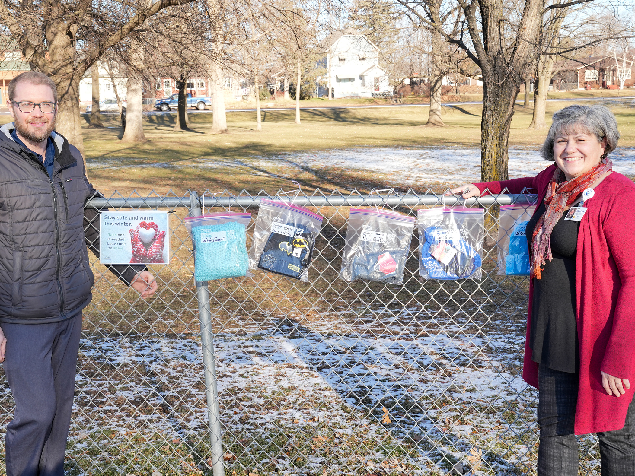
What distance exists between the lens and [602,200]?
7.24 ft

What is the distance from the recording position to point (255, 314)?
6.16m

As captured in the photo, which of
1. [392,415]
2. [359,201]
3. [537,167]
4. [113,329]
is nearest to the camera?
[359,201]

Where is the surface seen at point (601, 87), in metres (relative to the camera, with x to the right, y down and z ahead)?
(31.26, -16.54, 65.02)

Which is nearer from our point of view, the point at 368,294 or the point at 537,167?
the point at 368,294

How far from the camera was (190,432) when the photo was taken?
3668 mm

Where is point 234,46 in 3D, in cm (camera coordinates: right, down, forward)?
(-172, -396, 1199)

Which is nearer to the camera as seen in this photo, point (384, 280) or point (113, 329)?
point (384, 280)

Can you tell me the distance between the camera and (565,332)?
2.34m

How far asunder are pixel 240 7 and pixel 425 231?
865 centimetres

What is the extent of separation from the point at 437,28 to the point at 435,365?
629 centimetres

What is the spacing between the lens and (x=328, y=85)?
6831 centimetres

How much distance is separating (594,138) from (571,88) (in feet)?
254

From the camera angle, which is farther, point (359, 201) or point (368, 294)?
point (368, 294)

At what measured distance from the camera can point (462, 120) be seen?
129 ft

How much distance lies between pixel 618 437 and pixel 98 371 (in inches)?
142

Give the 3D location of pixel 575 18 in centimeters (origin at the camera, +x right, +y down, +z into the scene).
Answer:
(672, -572, 1534)

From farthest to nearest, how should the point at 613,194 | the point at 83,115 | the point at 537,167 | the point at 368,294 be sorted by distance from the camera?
the point at 83,115, the point at 537,167, the point at 368,294, the point at 613,194

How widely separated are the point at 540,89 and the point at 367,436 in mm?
29573

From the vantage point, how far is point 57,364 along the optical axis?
2.55 m

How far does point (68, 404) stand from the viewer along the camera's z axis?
2.63m

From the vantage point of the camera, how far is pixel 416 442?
354cm

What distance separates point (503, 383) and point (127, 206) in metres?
3.02
